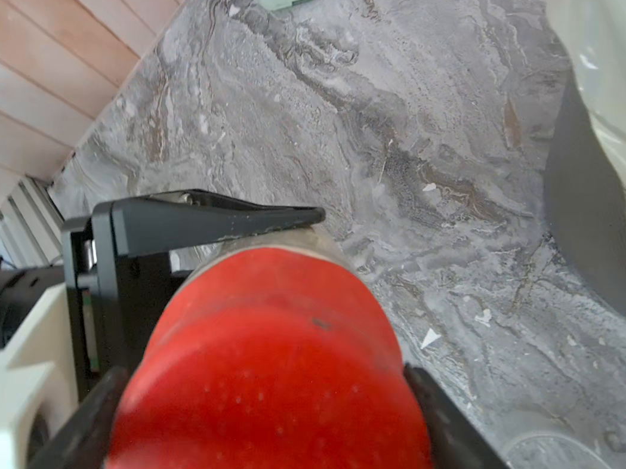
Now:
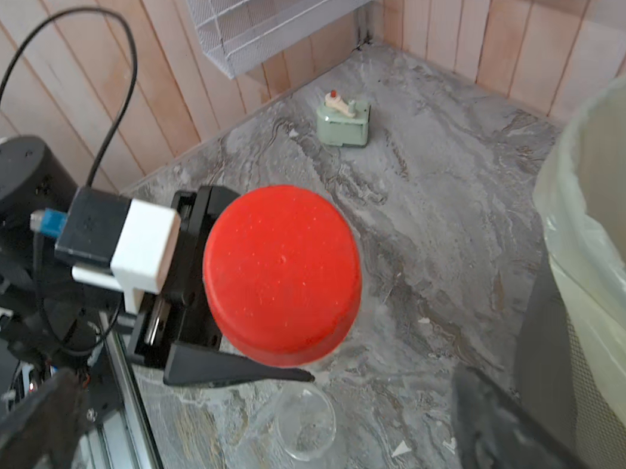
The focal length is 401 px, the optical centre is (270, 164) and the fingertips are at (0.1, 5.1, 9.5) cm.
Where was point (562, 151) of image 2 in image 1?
out of view
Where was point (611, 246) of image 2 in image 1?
out of view
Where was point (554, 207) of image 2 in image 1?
[590, 30]
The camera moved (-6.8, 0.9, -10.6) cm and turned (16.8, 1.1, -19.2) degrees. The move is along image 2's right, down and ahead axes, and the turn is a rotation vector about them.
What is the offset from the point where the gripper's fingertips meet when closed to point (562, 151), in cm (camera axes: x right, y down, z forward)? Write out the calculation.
Match in image 1: out of view, so can't triangulate
Depth ≈ 25.0 cm
Right of the camera = (x − centre x) × depth ÷ focal length = (562 − 270) × 25.0 ÷ 401 = 18.2 cm
Down from the camera = (y − centre y) × depth ÷ focal length = (151 − 164) × 25.0 ÷ 401 = -0.8 cm
From the fingertips = (right, down, depth) − fingertips = (18.2, -0.8, 25.0) − (0.1, 5.1, 9.5) = (18.1, -5.9, 15.5) cm
Is that point where the fingertips would close? no
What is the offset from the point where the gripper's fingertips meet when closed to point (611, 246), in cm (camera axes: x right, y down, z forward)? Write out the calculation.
Match in image 1: out of view, so can't triangulate
Depth ≈ 20.6 cm
Right of the camera ≈ 17.6 cm
Down from the camera ≈ 4.0 cm
From the fingertips = (right, down, depth) − fingertips = (17.6, 4.0, 20.6) − (0.1, 5.1, 9.5) = (17.5, -1.1, 11.1) cm
Is that point where the fingertips would close? no
